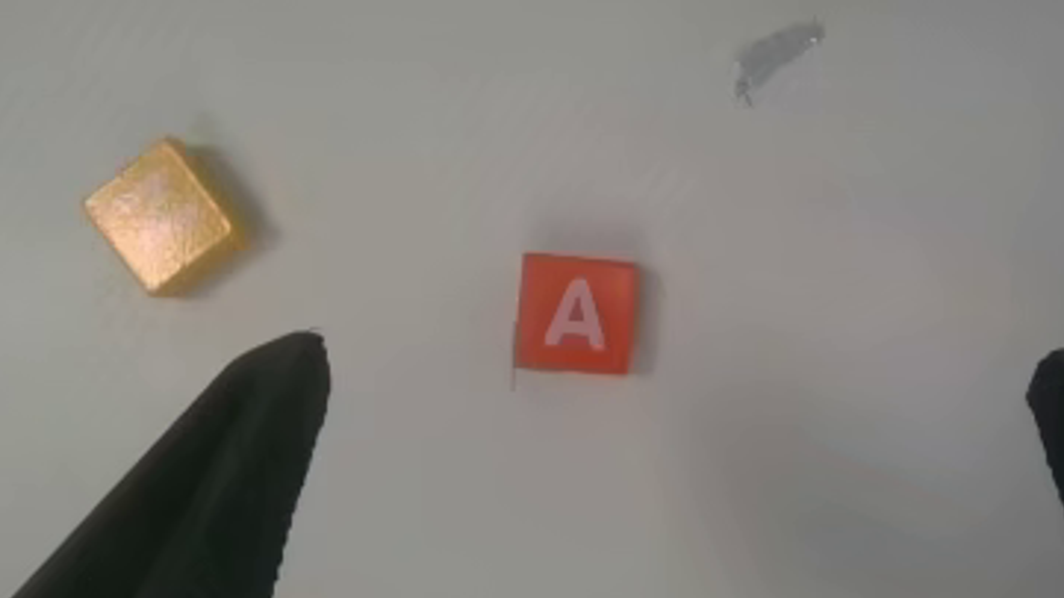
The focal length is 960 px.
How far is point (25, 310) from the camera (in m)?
0.256
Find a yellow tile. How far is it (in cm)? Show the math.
Location: (154, 210)
Edges: (126, 168), (202, 274)
Size in the image = √((202 − 126)² + (274 − 168)²) = 130 px
True size ≈ 3.2 cm
Depth = focal length × true size ÷ size in the image = 960 × 3.2 ÷ 130 = 23.6 cm
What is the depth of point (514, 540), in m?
0.266
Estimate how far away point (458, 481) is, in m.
0.264
